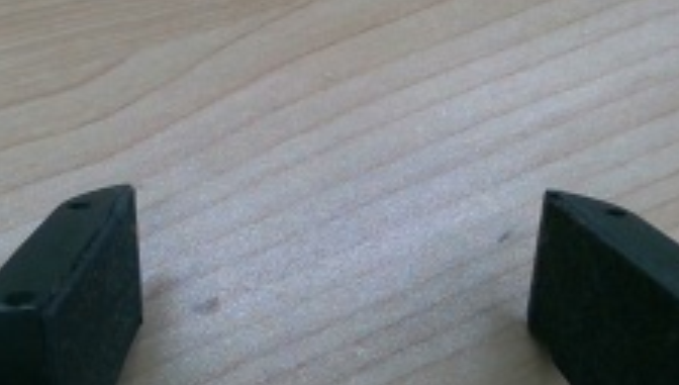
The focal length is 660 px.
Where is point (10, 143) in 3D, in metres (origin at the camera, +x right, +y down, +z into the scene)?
(-0.079, -0.012, 0.150)

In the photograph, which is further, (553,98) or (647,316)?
(553,98)

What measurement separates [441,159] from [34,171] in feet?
0.330

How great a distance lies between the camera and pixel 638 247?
0.321ft

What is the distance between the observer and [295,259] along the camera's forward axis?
154mm

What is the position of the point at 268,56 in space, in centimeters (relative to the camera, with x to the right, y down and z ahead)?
(-2.0, -3.8, 18.1)

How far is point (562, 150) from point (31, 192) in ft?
0.441

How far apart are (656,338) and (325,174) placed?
9.1 cm

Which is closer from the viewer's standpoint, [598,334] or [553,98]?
[598,334]

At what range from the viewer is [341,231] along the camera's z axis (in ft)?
0.524

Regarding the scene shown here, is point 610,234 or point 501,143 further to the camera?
point 501,143

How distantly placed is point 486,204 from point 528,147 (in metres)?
0.022

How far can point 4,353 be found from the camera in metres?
0.070

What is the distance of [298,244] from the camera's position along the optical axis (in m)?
0.156

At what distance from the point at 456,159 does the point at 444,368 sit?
54mm

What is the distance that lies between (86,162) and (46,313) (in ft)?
0.303

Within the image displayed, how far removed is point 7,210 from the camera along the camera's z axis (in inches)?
5.62

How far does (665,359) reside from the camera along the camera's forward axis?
0.089 metres

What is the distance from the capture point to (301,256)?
0.155 metres

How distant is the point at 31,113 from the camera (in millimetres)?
155

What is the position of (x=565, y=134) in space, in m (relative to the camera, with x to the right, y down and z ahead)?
(0.060, -0.015, 0.183)
